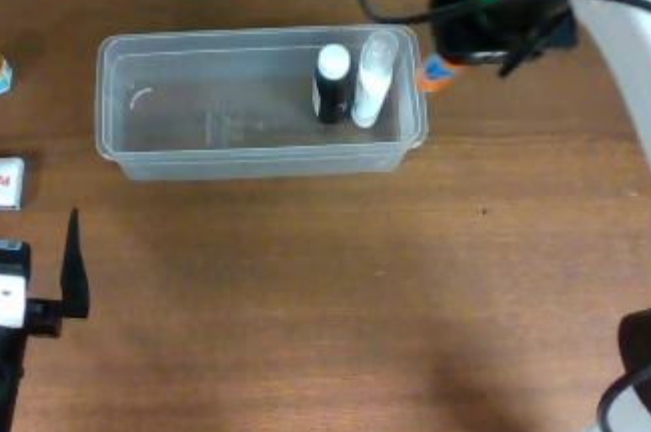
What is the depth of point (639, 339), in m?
0.504
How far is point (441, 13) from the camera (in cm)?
64.4
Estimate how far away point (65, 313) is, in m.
0.756
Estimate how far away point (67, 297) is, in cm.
72.6
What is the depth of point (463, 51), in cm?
64.1
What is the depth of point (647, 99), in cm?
47.5
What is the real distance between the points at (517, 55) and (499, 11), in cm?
5.6
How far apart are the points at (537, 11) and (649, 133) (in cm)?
13.2
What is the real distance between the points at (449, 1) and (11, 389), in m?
0.433
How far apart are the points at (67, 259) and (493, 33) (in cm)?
37.1
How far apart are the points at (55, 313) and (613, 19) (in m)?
0.457
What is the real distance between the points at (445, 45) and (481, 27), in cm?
2.9
